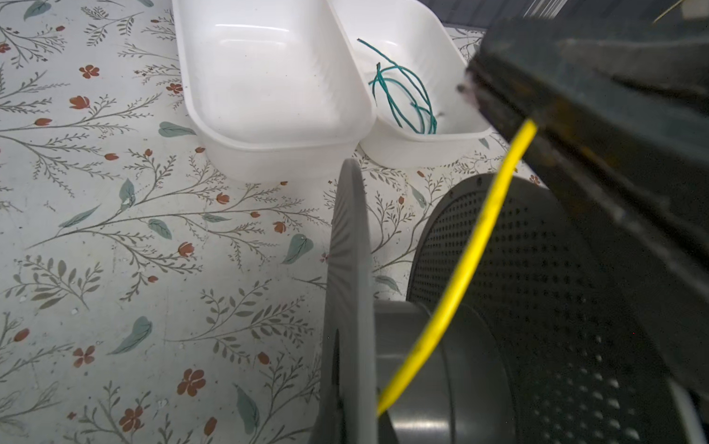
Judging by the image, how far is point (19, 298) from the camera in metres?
0.20

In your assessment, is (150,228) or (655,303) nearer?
(655,303)

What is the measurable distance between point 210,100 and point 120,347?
0.745 feet

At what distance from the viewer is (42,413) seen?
0.18 metres

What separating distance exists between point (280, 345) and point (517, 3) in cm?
75.2

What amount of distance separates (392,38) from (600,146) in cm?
48.1

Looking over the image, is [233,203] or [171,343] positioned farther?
[233,203]

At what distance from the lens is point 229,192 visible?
28.9 centimetres

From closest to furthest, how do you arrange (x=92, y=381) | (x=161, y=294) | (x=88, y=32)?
(x=92, y=381) < (x=161, y=294) < (x=88, y=32)

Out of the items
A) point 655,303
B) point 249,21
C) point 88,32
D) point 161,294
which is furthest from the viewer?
point 249,21

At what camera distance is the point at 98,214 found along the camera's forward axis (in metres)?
0.24

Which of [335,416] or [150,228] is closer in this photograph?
[335,416]

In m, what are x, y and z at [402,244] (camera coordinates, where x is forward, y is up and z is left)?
(0.321, -0.022, -0.048)

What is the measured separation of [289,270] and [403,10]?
383 millimetres

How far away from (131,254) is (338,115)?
0.24 meters

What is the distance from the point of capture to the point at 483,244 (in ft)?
0.24

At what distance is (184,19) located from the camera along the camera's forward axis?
0.974 ft

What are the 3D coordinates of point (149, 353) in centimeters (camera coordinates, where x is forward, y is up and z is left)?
(21.3, -8.3, 13.9)

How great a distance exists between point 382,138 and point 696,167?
0.28 metres

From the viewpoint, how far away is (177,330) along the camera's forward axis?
22.5 cm

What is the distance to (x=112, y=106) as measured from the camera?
0.29 metres

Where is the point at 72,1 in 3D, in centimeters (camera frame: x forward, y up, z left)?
(33.8, 22.1, 30.3)

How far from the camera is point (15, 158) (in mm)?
245
